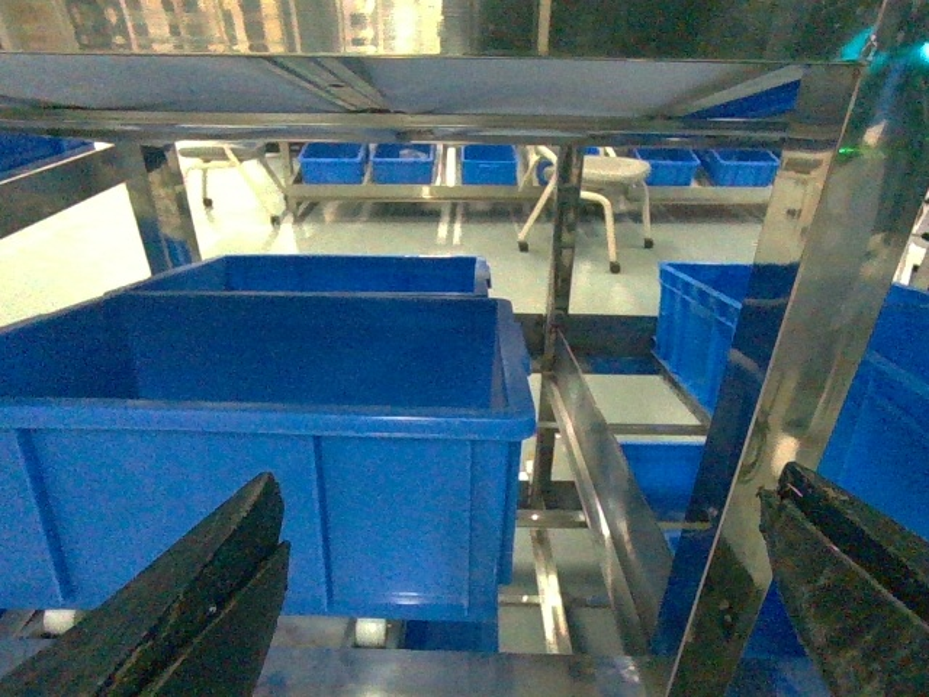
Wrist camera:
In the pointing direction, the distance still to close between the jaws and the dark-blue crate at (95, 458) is 9 in.
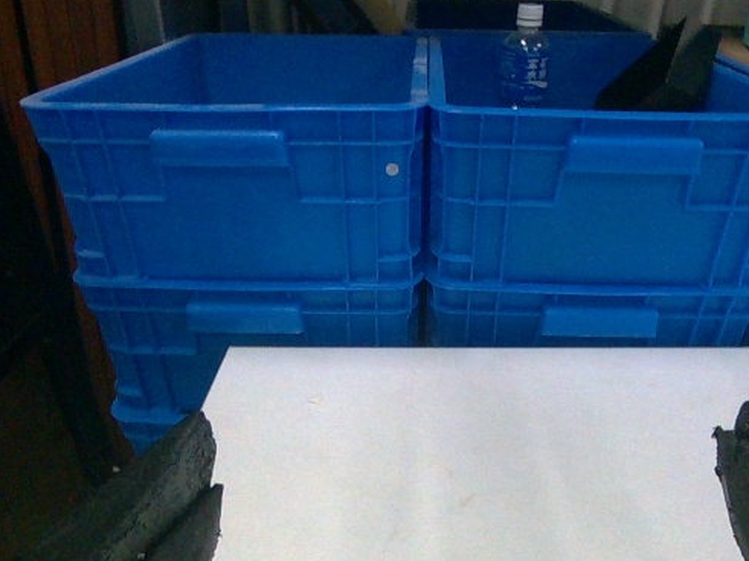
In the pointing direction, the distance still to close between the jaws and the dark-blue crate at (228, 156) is 15 in.
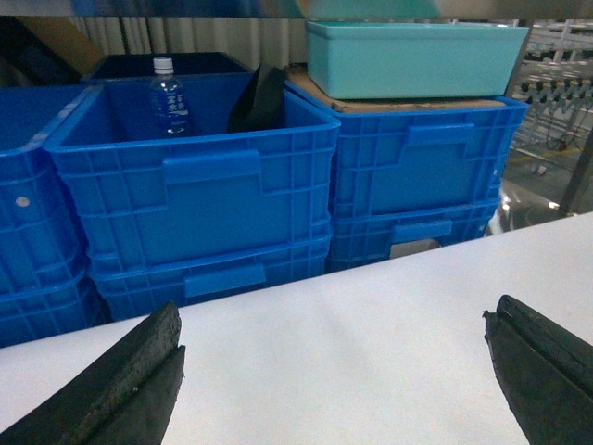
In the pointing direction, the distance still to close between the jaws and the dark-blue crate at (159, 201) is 12 in.
